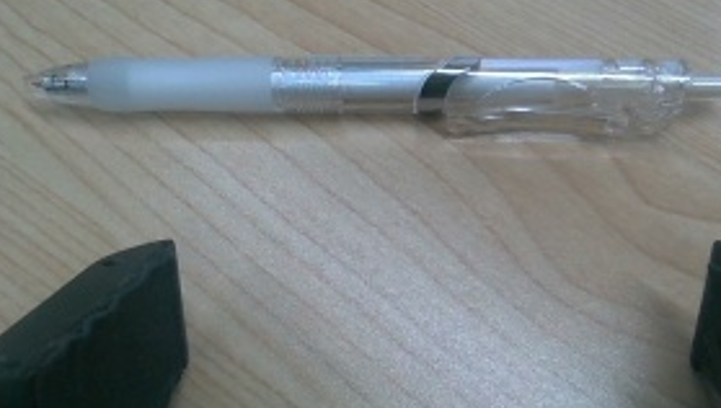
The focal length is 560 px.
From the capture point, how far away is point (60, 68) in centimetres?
12.4

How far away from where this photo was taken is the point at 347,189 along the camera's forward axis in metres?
0.115

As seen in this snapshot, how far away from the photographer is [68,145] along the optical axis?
12.4 centimetres

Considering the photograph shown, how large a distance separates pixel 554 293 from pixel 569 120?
3.8 cm

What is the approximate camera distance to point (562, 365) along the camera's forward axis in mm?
95

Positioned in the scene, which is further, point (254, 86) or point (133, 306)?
point (254, 86)

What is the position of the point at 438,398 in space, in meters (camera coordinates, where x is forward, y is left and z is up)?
(0.094, -0.013, -0.033)

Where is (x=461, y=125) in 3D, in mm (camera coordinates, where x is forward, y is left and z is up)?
(119, -21, 17)

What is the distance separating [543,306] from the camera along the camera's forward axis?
101 millimetres

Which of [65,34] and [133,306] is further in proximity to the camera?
[65,34]

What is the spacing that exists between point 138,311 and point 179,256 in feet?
0.123

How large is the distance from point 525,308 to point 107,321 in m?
0.069

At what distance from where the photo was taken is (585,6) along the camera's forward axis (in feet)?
0.454

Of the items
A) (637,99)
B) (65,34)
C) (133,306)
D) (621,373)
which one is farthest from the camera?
(65,34)

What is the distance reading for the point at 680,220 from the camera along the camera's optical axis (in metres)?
0.108

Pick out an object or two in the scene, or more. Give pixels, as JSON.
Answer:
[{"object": "clear pen", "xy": [386, 91]}]

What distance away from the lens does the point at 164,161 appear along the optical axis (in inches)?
4.76

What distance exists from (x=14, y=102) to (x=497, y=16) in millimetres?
114
